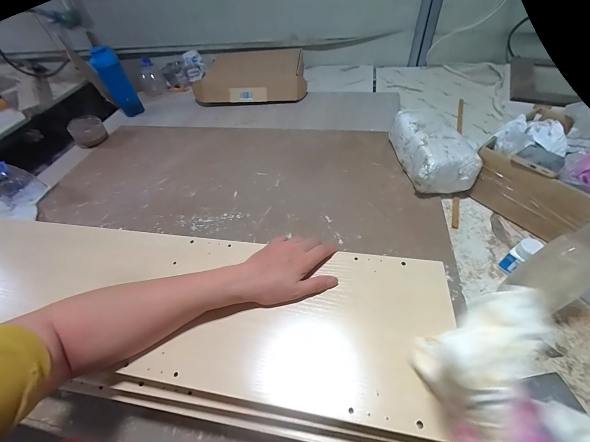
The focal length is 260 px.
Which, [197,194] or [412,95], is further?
[412,95]

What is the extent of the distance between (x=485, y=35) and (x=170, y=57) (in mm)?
1537

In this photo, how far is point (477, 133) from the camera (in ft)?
2.675

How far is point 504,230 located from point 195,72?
1329mm

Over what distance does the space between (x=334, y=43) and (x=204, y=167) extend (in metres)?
0.838

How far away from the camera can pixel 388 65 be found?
117.8cm

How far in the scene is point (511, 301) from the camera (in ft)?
0.687

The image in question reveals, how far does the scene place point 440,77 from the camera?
1027mm

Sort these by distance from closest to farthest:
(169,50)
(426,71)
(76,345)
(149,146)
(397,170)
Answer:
(76,345) → (397,170) → (149,146) → (426,71) → (169,50)

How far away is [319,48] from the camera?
114.6 cm

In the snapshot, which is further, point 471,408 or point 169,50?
point 169,50

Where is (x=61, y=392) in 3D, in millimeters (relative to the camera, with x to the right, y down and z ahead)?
(-373, 274, 419)

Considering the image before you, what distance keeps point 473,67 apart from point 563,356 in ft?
3.510

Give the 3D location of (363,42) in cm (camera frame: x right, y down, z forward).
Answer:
(29.5, -77.1, 113.2)

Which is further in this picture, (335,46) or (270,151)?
(335,46)

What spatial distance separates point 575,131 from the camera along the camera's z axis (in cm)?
57.7

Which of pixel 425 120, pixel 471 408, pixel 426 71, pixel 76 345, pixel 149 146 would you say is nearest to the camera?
pixel 471 408

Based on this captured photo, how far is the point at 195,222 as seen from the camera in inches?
25.53

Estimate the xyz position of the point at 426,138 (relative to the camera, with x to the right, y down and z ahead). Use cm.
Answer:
(30.4, -19.0, 60.6)

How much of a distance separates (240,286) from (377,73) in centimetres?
112.5

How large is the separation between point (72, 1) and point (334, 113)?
155.4cm

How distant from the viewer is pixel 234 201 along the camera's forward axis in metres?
0.669

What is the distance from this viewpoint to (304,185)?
0.679 m
